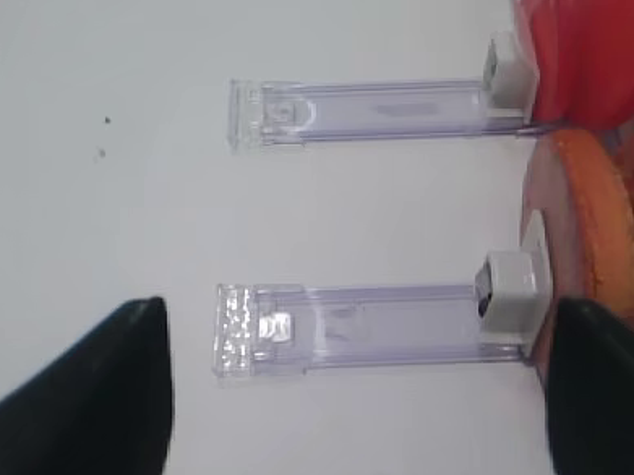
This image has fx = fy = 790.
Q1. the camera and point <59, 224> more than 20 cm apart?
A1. yes

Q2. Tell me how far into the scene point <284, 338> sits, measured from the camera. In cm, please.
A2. 33.6 cm

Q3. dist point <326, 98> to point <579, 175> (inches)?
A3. 6.8 in

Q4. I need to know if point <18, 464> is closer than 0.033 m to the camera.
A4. no

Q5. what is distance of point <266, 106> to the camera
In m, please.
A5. 0.396 m

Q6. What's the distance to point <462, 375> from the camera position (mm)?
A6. 324 mm

